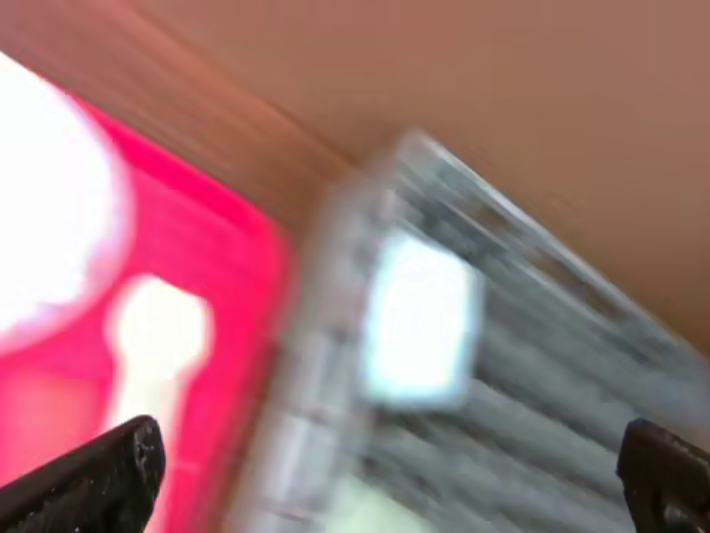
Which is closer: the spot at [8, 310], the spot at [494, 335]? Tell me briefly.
The spot at [8, 310], it seems.

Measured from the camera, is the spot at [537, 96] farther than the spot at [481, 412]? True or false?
False

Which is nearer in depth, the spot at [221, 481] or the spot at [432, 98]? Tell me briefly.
The spot at [221, 481], I think.

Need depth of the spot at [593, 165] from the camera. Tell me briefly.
Somewhere near 37 cm.

